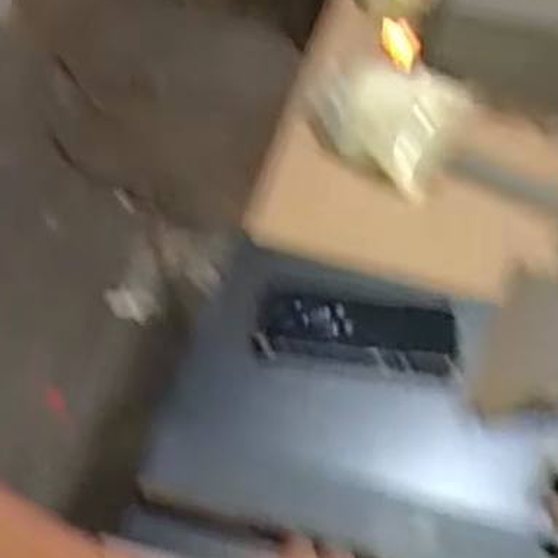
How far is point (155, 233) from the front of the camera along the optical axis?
191.1cm

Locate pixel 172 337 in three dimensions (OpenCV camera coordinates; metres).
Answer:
(-0.211, 0.115, 1.843)

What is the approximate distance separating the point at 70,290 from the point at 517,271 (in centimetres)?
118.4

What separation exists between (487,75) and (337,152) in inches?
9.67

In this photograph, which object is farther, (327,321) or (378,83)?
(378,83)

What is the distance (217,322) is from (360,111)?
335 mm

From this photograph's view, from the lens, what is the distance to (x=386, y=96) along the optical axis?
97.9cm

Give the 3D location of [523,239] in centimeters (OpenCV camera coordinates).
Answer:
(23.0, -3.8, 91.4)

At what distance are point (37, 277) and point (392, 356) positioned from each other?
51.45 inches

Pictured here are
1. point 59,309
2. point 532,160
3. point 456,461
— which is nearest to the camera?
point 456,461

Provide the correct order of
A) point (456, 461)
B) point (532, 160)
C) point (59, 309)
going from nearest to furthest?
point (456, 461), point (532, 160), point (59, 309)

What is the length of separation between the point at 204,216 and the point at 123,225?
18.8 cm

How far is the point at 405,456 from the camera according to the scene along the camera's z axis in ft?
2.351

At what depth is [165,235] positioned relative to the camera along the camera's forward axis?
1.906 metres

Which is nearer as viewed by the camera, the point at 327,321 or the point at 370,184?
the point at 327,321

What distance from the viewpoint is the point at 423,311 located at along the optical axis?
2.549ft

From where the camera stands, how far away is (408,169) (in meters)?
0.955

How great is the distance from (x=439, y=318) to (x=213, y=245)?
3.749 feet

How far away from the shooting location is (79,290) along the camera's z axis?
1909 millimetres

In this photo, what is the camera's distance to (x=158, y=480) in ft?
2.133

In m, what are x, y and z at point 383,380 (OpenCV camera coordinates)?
(0.081, 0.080, 0.749)

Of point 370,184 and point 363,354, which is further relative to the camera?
point 370,184

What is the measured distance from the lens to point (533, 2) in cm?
100.3
